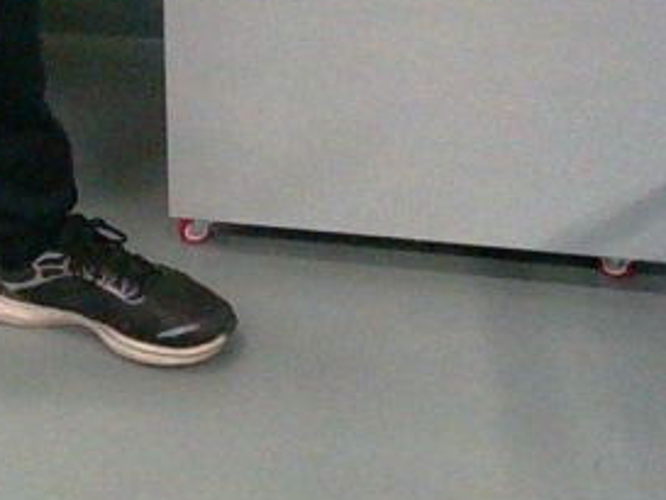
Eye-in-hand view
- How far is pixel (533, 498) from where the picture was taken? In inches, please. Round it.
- 32 in
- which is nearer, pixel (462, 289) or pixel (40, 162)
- pixel (40, 162)
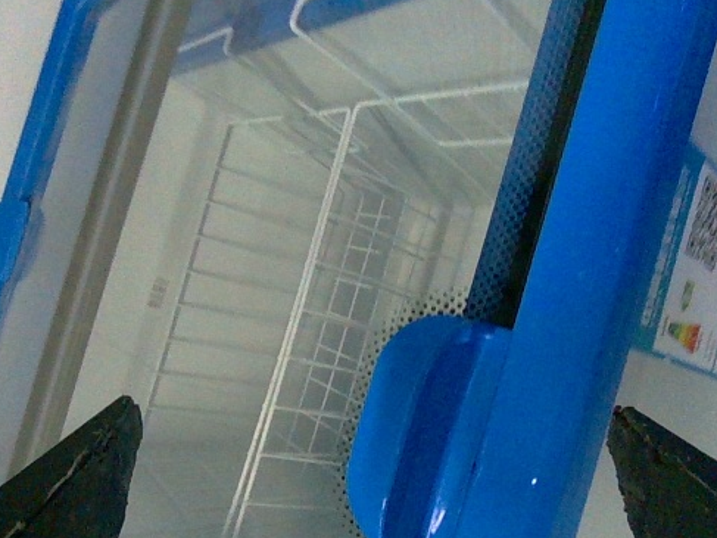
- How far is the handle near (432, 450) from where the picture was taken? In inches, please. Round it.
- 7 in
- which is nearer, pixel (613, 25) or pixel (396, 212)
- pixel (613, 25)
